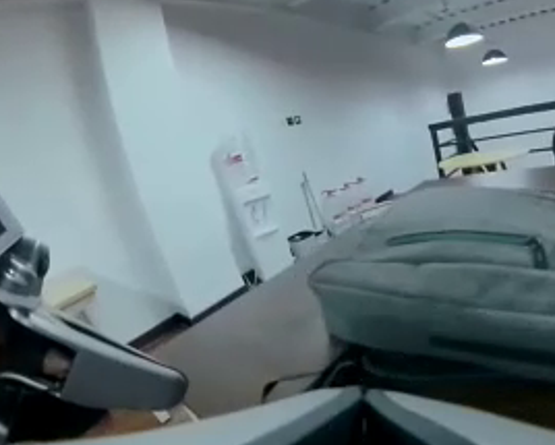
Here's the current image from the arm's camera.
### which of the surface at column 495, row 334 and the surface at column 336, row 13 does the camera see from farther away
The surface at column 336, row 13

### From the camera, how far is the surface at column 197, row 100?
About 2.80 m

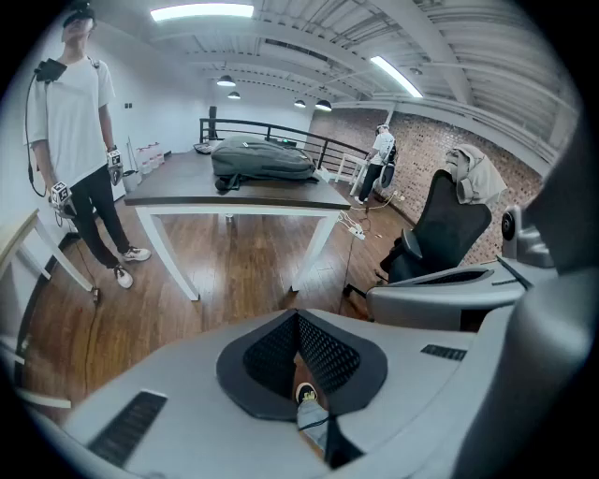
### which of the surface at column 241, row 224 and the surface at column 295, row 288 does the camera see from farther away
The surface at column 241, row 224

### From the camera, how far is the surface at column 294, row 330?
About 0.09 m

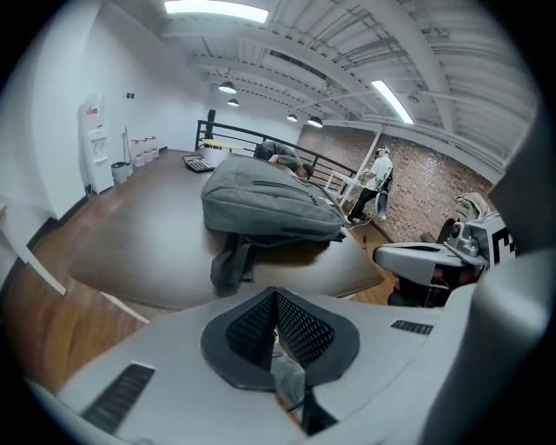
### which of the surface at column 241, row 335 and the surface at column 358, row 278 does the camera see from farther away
The surface at column 358, row 278

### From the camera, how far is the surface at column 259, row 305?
About 0.08 m

